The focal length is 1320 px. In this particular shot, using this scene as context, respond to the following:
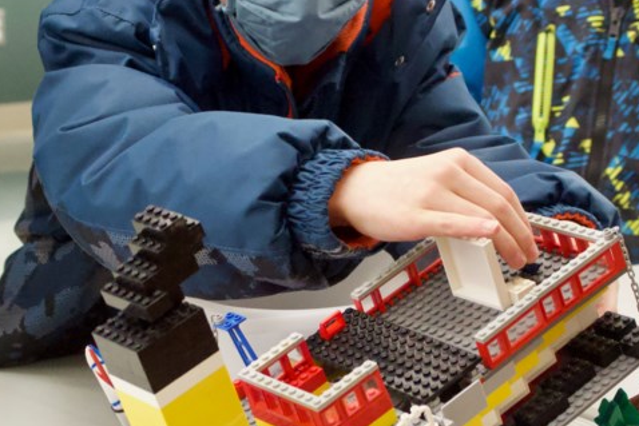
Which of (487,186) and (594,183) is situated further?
(594,183)

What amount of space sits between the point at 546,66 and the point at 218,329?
3.02 ft

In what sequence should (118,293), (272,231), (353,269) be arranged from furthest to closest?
(353,269) > (272,231) > (118,293)

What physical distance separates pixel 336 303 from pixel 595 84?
0.77m

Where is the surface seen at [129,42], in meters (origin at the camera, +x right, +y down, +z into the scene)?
(-0.16, -0.15, 1.13)

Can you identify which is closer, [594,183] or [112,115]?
[112,115]

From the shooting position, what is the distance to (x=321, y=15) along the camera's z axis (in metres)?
1.10

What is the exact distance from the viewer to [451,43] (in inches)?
49.4

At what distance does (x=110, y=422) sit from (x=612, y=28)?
974 millimetres

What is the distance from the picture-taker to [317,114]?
120 cm

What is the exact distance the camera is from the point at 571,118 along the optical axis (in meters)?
1.80

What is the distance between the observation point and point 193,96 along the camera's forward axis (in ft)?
3.79

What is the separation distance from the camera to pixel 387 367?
0.89 metres

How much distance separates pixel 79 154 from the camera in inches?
41.5

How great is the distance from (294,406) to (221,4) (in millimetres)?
433

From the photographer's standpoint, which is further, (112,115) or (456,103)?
(456,103)

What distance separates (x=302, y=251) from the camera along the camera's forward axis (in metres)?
0.94

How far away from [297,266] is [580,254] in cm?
20

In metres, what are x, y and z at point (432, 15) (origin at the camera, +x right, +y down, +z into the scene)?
(0.10, -0.18, 1.21)

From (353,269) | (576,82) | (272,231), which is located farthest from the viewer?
(576,82)

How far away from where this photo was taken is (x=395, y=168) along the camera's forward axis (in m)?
0.90

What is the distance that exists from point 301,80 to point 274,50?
0.28ft

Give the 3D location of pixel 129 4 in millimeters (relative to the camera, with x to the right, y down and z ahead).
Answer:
(-165, -181, 1139)
